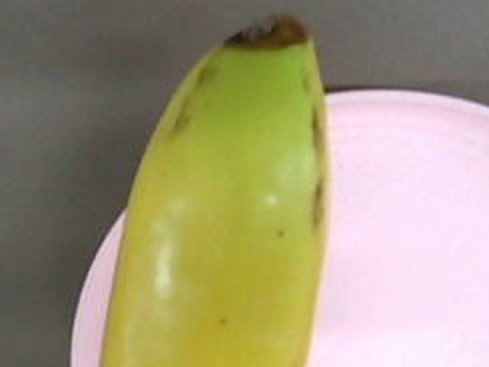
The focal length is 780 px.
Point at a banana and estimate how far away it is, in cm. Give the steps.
Pixel: (206, 344)
Edges: (107, 322), (307, 349)
Size in the image = √((307 − 107)² + (349 − 322)²) = 202 px
Real size ≈ 3.5 cm
Depth = focal length × real size ÷ size in the image = 780 × 3.5 ÷ 202 = 13.5 cm
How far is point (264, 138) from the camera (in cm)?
12.3
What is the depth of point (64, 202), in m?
0.263
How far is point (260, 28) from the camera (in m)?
0.135
